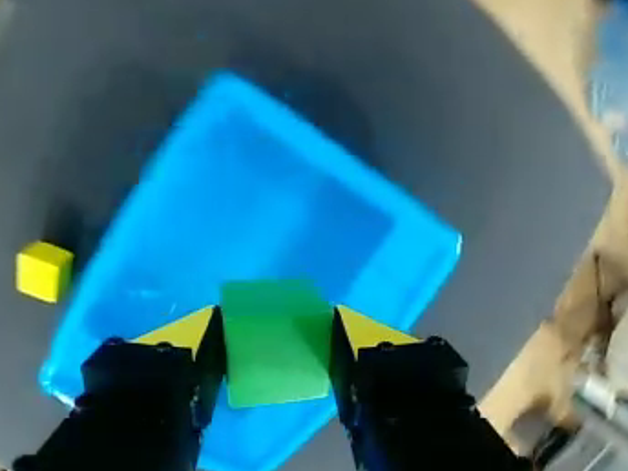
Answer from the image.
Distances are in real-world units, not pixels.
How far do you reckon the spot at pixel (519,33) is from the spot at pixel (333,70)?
1133mm

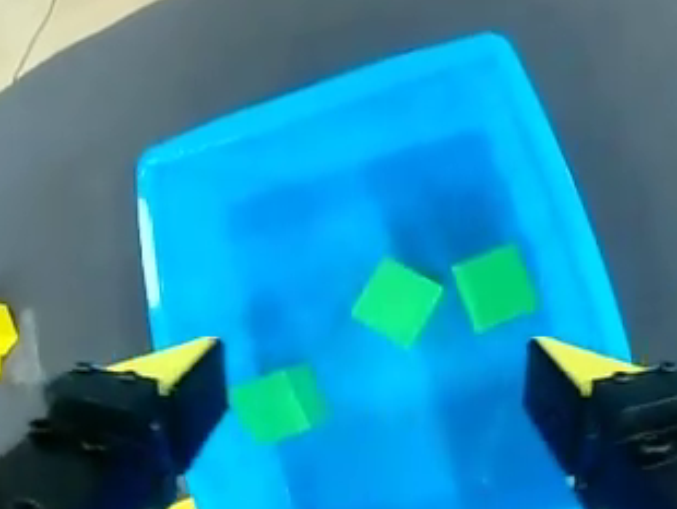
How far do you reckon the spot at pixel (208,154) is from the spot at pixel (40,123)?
253mm

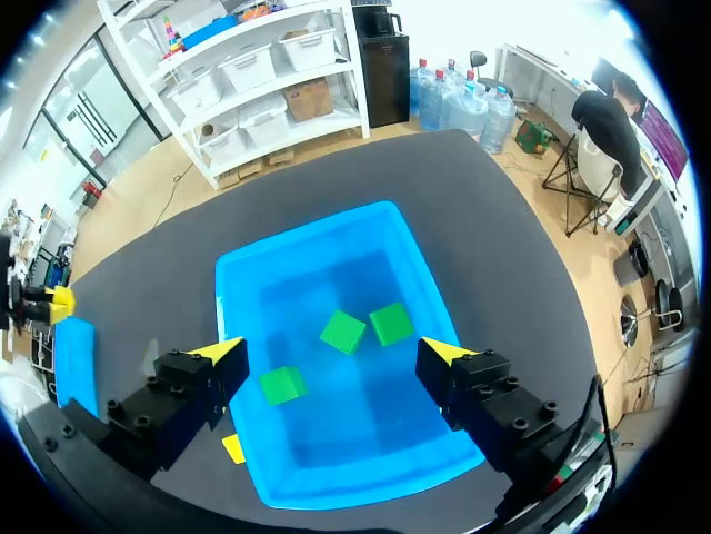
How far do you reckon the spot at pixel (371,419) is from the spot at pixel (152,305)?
346mm

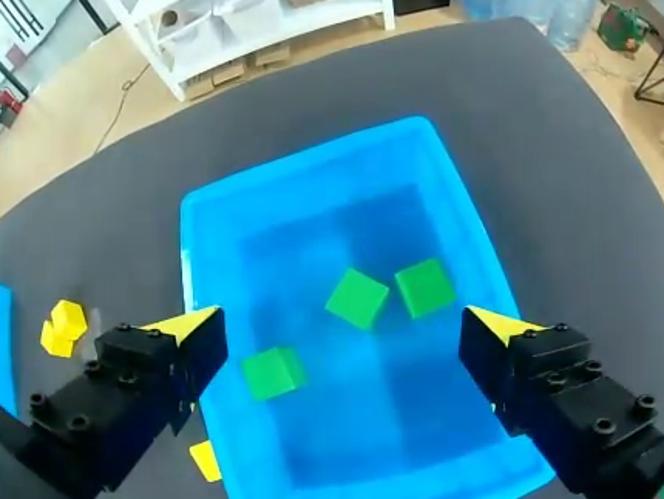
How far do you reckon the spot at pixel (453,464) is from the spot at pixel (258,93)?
379mm

